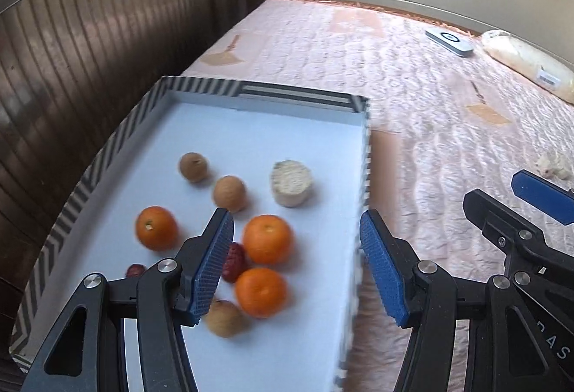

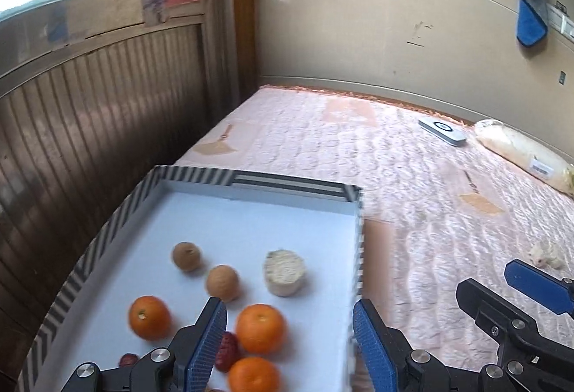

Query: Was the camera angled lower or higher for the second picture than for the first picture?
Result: higher
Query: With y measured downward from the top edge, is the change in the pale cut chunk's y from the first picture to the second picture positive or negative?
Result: positive
